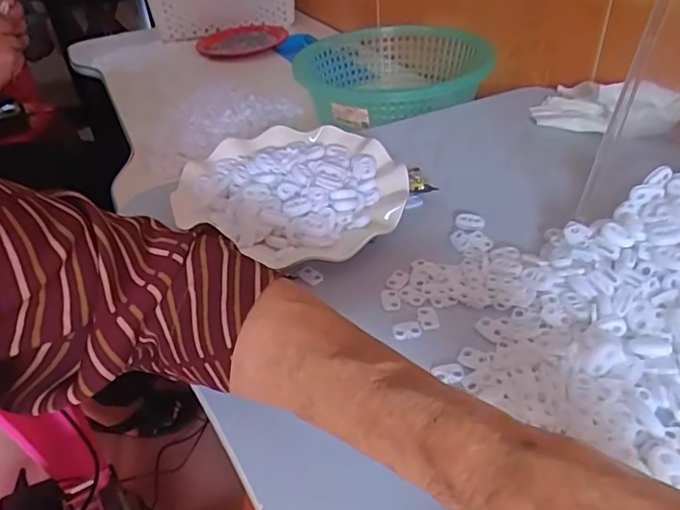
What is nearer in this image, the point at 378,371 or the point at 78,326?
the point at 378,371

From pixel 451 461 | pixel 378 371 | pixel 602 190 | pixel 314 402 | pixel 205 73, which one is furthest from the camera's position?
pixel 205 73

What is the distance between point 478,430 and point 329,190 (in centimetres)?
27.2

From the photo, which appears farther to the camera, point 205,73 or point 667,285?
point 205,73

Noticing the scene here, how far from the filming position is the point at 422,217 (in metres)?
0.442

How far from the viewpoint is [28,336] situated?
24.4 cm

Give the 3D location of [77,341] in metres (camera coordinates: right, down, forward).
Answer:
(-0.126, 0.042, 0.261)

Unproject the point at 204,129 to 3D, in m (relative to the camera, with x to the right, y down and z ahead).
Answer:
(-0.177, -0.164, 0.711)

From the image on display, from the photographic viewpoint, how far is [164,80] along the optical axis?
955 millimetres

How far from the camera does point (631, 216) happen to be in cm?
36.7

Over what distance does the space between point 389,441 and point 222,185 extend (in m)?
0.294

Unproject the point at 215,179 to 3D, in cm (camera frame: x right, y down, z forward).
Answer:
(-10.3, -6.3, 44.9)

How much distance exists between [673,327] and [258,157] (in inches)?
12.87

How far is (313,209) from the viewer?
1.320 feet

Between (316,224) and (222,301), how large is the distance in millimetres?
142

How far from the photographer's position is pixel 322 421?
229 mm

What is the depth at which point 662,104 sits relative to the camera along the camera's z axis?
47.7cm

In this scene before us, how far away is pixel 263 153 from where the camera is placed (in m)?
0.461

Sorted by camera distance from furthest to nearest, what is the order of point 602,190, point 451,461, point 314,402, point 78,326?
point 602,190
point 78,326
point 314,402
point 451,461

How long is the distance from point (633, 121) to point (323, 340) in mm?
399

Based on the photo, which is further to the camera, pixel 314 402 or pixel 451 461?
pixel 314 402

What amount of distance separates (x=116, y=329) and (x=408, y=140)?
396 millimetres

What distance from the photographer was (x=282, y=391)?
24.1cm
